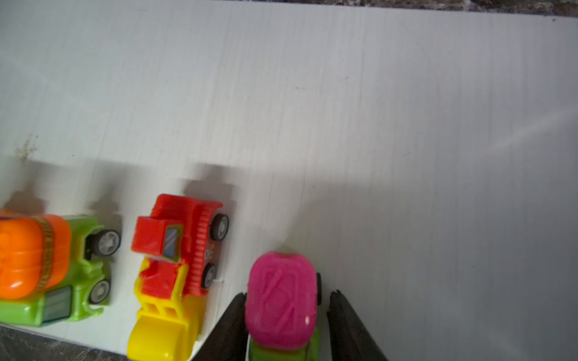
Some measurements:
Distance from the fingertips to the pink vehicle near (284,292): 0.03 metres.
